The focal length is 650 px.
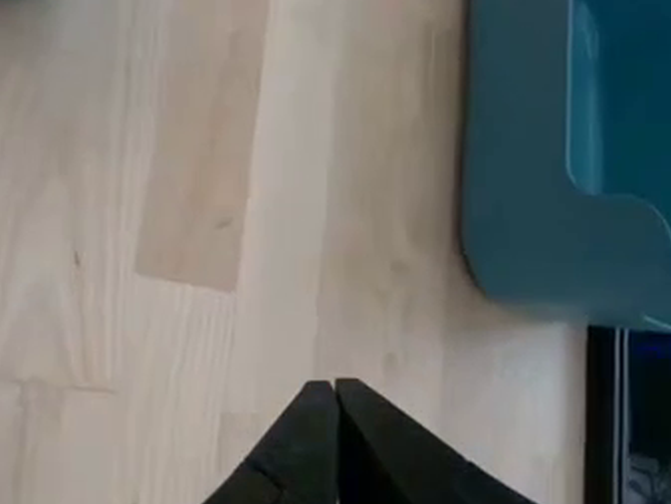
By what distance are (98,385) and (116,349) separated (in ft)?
0.049

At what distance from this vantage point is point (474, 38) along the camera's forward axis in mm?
397

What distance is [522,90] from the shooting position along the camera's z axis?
13.95 inches

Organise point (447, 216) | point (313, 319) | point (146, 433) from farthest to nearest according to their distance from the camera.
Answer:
point (447, 216), point (313, 319), point (146, 433)

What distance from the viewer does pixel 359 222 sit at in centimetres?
33.0

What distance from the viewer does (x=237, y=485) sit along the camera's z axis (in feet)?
0.218

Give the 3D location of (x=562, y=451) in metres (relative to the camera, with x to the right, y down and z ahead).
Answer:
(0.147, 0.131, 0.431)

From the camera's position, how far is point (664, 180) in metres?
0.465

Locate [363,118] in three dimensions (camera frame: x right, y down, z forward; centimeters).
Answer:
(1.3, -6.8, 34.2)

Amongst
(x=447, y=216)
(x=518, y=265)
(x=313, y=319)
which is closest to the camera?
(x=313, y=319)

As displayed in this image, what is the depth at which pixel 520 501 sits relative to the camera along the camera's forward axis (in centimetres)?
6.6

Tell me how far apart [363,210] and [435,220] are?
5.7 centimetres

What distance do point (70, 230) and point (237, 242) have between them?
0.242 feet

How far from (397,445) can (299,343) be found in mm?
216

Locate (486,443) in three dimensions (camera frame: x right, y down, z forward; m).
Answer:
(0.087, 0.112, 0.379)

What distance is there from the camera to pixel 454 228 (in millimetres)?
382

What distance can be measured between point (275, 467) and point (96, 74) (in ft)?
0.694

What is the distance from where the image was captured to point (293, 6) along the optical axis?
317 millimetres

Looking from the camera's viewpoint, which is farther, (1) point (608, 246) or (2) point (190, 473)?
(1) point (608, 246)

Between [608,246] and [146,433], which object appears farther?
[608,246]

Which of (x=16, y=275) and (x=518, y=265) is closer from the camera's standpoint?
(x=16, y=275)

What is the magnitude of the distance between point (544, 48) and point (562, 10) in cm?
1.9

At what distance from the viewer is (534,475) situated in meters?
0.407
